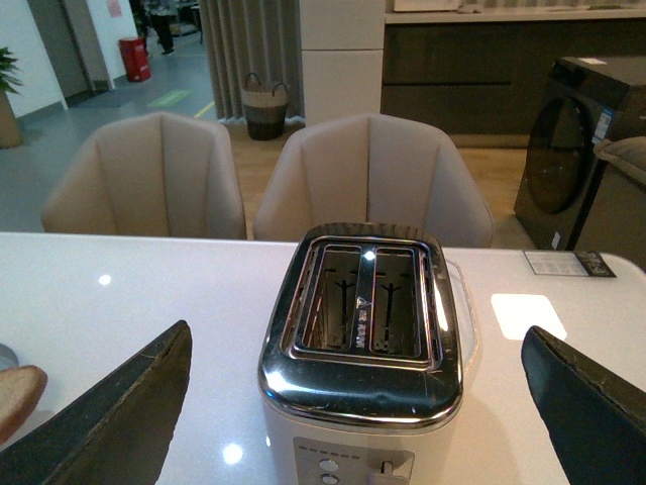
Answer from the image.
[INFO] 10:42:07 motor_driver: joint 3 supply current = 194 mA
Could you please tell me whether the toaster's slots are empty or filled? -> They look empty.
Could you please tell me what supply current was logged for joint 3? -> The logged supply current for joint 3 was 194 mA.
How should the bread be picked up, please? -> Please grip it gently so that it doesn't get crushed or torn.
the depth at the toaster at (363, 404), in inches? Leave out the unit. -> 10.4
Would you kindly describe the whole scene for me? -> A shiny toaster stands on a white table, with a piece of bread at the left edge and two beige chairs behind the table. Further back there are cabinets, a curtain, a basket and a dark front-loading machine, with a corridor at the upper left.
